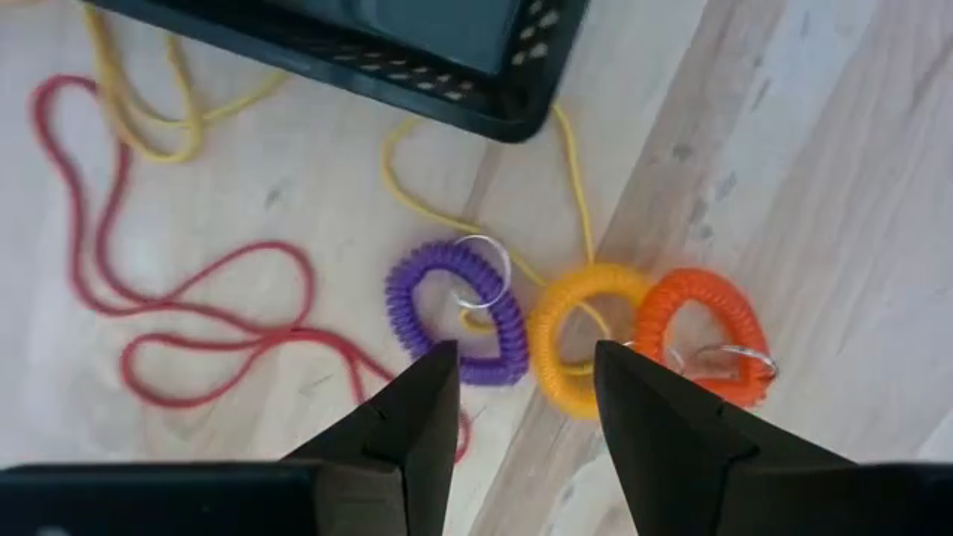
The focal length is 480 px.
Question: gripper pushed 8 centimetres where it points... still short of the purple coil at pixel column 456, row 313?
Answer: No

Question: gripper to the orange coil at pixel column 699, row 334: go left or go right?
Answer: For the orange coil at pixel column 699, row 334, it's right.

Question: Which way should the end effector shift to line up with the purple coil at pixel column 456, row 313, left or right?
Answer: The answer is left.

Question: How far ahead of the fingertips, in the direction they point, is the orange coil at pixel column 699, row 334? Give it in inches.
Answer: I'd say 2 inches.

